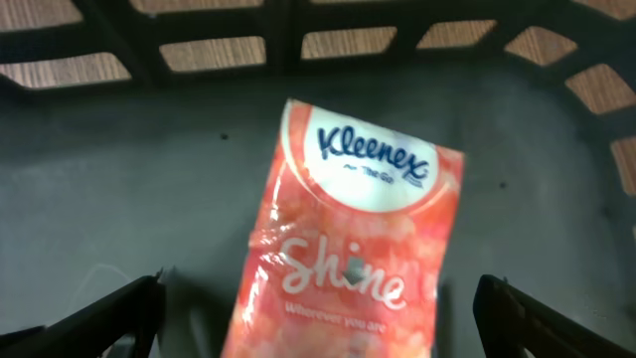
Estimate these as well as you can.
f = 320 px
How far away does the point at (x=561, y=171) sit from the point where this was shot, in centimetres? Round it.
12 cm
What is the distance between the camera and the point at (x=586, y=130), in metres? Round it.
0.12 m
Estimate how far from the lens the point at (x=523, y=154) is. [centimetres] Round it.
13 cm
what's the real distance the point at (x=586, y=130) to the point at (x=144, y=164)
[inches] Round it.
6 in
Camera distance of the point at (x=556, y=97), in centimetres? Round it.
12 cm
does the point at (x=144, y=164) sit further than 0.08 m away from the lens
yes
